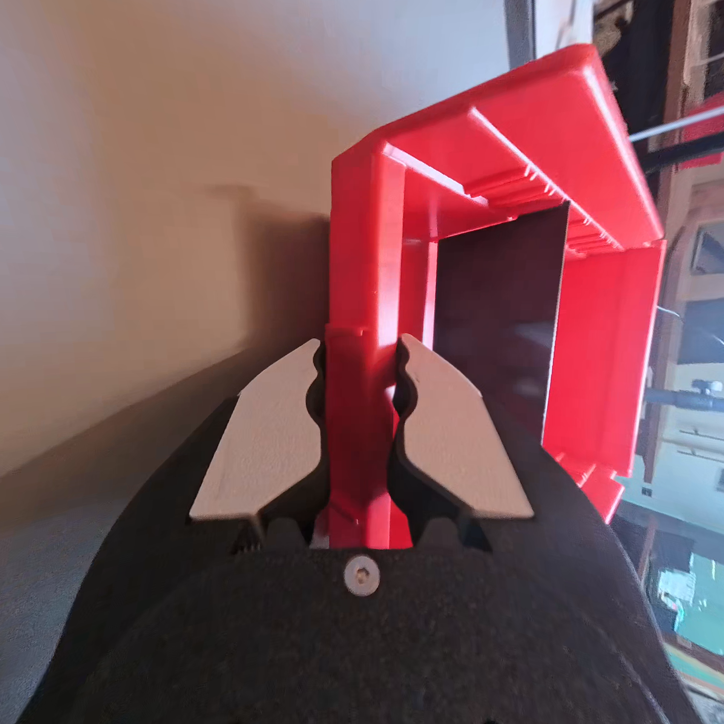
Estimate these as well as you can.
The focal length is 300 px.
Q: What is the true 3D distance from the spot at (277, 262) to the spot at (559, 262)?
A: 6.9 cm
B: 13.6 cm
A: B: 13.6 cm
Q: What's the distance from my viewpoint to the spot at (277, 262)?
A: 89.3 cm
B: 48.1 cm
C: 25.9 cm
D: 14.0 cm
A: D: 14.0 cm
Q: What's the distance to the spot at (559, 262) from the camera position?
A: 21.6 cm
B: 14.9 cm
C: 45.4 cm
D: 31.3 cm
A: B: 14.9 cm
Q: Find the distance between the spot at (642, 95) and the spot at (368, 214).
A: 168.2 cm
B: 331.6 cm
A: A: 168.2 cm
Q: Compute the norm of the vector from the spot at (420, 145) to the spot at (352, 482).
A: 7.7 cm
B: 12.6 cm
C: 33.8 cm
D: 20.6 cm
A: B: 12.6 cm
